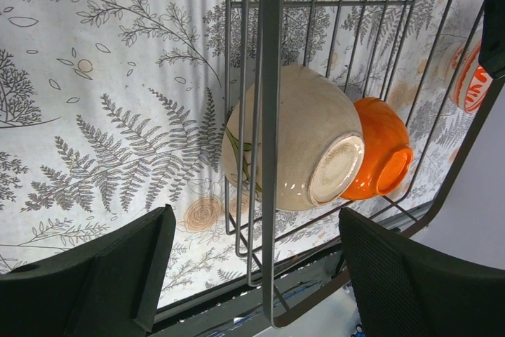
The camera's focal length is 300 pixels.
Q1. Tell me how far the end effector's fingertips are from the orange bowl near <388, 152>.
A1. The gap is 0.182m.

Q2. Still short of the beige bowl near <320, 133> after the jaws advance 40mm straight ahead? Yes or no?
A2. yes

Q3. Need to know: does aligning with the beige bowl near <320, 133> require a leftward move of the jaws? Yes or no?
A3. no

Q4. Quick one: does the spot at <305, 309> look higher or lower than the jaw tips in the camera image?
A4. The spot at <305, 309> is lower in the camera image.

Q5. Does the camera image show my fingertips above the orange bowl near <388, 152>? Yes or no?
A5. No.

